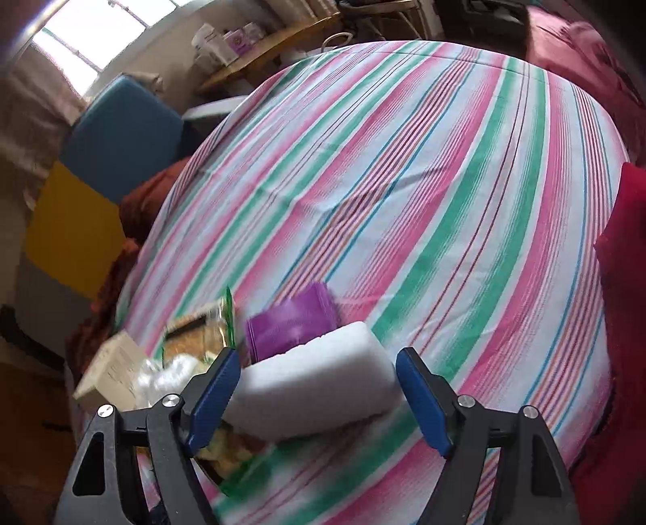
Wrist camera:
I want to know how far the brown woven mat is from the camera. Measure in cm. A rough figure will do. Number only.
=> no brown woven mat in view
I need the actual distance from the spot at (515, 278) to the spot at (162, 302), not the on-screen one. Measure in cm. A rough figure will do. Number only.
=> 33
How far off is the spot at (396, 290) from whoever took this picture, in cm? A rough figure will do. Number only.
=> 14
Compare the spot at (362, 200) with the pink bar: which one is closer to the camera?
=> no pink bar in view
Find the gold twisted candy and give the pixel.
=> can't see any gold twisted candy
